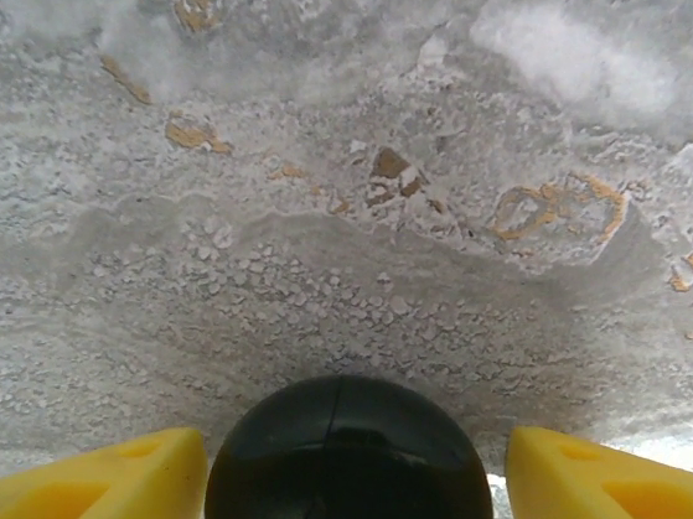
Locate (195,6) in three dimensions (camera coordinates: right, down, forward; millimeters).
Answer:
(-25, -41, 80)

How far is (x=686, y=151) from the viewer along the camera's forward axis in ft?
0.259

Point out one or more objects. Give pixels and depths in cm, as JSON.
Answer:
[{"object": "glossy black round charging case", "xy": [348, 470], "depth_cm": 7.1}]

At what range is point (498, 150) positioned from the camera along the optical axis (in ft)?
0.266

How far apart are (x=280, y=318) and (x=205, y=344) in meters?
0.016

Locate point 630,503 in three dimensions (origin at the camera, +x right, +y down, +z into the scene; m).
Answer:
(0.038, 0.033, 0.064)

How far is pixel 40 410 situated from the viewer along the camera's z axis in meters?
0.098

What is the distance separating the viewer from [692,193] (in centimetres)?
8.0

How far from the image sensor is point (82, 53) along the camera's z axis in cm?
8.2

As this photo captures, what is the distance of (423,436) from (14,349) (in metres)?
0.081

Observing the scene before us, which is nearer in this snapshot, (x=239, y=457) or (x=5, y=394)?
(x=239, y=457)

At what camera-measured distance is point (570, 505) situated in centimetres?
6.4

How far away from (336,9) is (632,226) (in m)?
0.061

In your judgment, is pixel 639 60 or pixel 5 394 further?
pixel 5 394

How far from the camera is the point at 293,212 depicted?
0.086 m

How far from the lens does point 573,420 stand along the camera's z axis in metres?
0.090

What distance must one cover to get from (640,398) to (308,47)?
8.6cm
